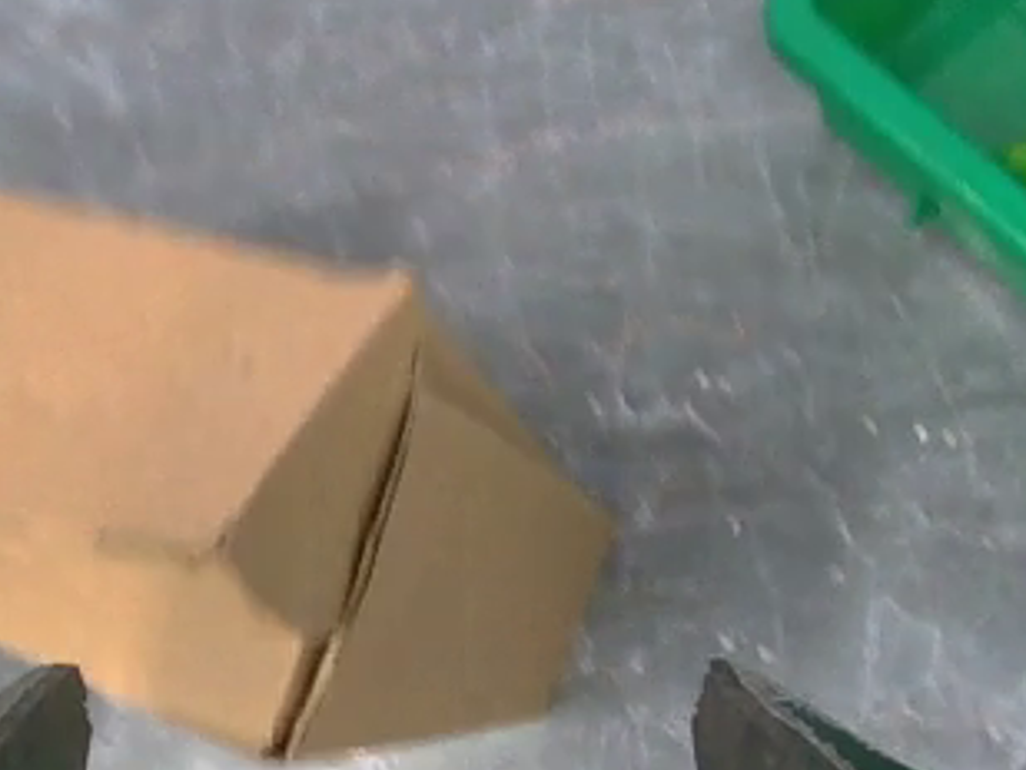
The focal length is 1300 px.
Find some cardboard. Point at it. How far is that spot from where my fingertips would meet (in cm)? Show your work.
Where the fingertips would meet: at (386, 695), depth ≈ 14.9 cm
Cardboard: at (200, 469), depth ≈ 18.1 cm
Forward = object depth − fingertip depth = 18.1 − 14.9 = 3.2 cm
Right of the fingertips ≈ -2.6 cm
Down from the fingertips ≈ -2.8 cm
Distance = √(forward² + right² + down²) = √(3.2² + (-2.6)² + (-2.8)²) = 5.0 cm
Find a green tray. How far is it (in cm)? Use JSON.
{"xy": [947, 11], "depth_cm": 36.6}
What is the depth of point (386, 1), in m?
0.421
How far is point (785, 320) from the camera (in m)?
0.367
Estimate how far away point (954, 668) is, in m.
0.339
